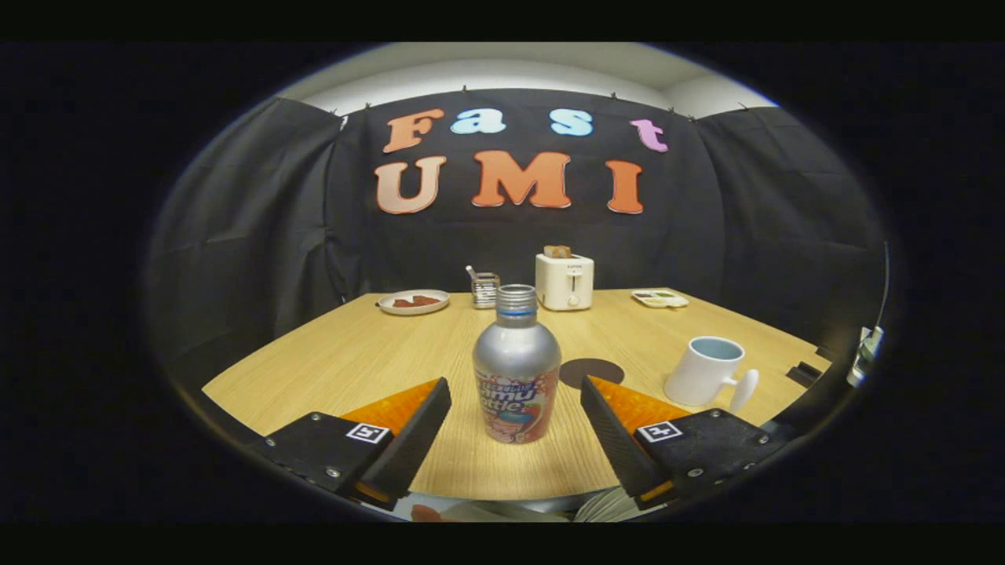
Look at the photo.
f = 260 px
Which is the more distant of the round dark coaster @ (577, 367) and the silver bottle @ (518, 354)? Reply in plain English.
Measured from the camera, the farther of the round dark coaster @ (577, 367) and the silver bottle @ (518, 354) is the round dark coaster.
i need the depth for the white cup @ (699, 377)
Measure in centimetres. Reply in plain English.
Measured from the camera, the white cup @ (699, 377) is 22.4cm away.
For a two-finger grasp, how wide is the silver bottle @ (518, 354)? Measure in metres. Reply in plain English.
From the image, the width of the silver bottle @ (518, 354) is estimated at 0.063m.
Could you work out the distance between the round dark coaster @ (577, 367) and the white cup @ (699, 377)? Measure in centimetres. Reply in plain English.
The real-world distance between the round dark coaster @ (577, 367) and the white cup @ (699, 377) is approximately 18.6cm.
